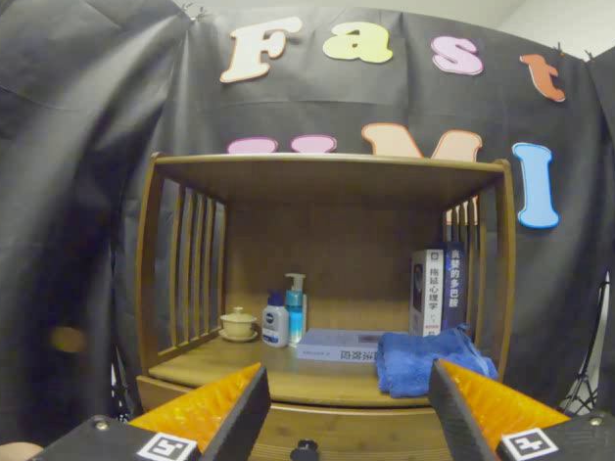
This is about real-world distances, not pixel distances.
[INFO] point-to-point distance point [314, 73]–point [307, 320]: 1.15 m
[INFO] depth reading for point [377, 69]: 1.25 m
[INFO] point [376, 12] depth: 1.34 m
